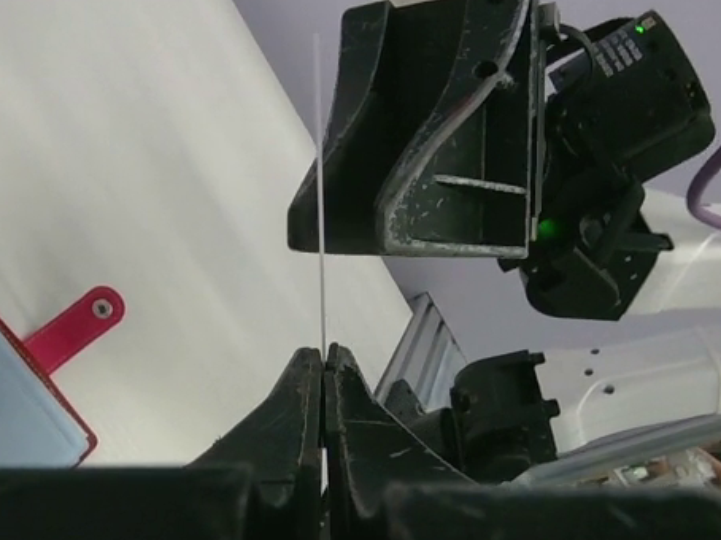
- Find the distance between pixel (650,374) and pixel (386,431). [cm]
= 41.6
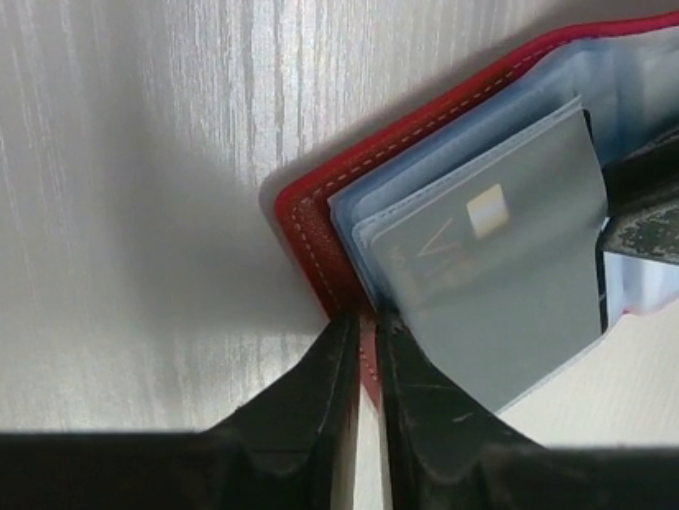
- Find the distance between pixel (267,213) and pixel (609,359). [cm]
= 15.1
